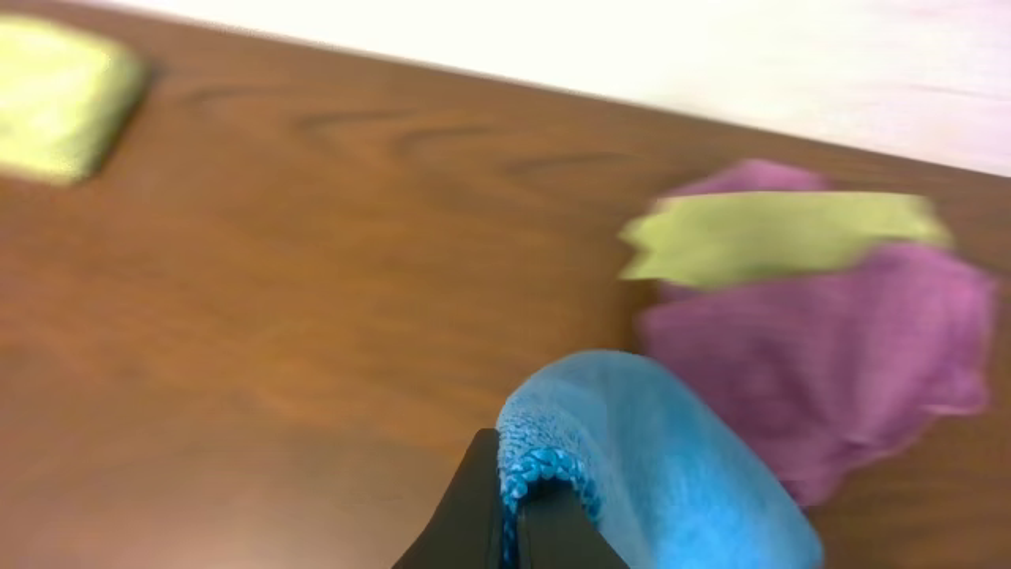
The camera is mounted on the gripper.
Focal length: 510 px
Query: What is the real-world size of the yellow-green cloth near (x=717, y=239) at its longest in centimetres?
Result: about 27.2 centimeters
